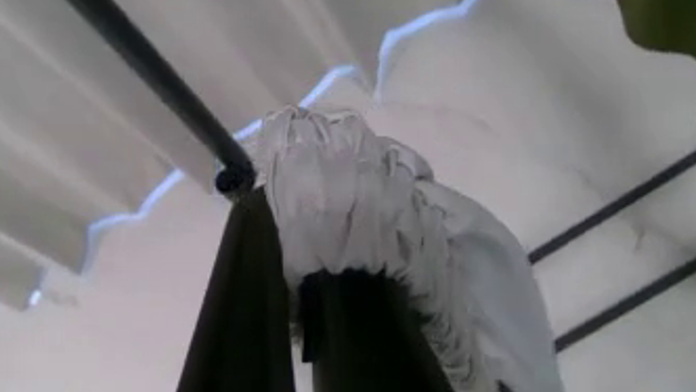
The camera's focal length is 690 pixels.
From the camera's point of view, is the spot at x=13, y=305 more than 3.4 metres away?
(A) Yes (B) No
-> B
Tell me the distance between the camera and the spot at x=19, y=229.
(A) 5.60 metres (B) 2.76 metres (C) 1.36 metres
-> C
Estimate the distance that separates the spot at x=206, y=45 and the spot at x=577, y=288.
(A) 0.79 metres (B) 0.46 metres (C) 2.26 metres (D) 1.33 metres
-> A
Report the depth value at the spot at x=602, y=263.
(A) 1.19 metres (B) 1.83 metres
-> A
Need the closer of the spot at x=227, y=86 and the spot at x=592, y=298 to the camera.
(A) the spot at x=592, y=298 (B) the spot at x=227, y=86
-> A
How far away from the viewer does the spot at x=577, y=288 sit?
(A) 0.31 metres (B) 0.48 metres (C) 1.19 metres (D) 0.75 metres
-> C
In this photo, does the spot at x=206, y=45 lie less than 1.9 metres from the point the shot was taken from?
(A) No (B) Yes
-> B
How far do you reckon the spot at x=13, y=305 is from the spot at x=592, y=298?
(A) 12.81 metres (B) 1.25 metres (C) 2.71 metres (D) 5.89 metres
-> B
